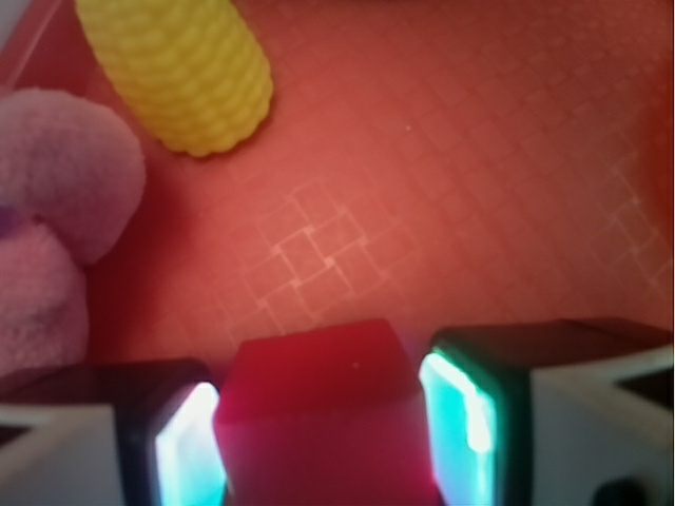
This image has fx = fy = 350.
Find the depth of the spot at pixel [90, 226]. In millimeters, please. Digits only.
Answer: 65
Depth to the spot at pixel [256, 349], please. In millimeters, please. Digits only.
Answer: 66
In this picture, how far from the camera is the yellow corn toy near [179, 69], in millimeters? Digits only.
Answer: 58
Depth of the small matte red wedge block near [316, 422] from the viewer, in millimeters? Digits only.
Answer: 45
In the actual world, the small matte red wedge block near [316, 422] is how far from the spot at pixel [290, 298], in millimeters? Digits only.
Answer: 33
Is the spot at pixel [462, 268] less than 100 mm away from where the picture was taken? Return a boolean.
Answer: True
How far does the spot at pixel [290, 298] lie from the point of view of this shot, in millimeters? Digits only.
Answer: 75
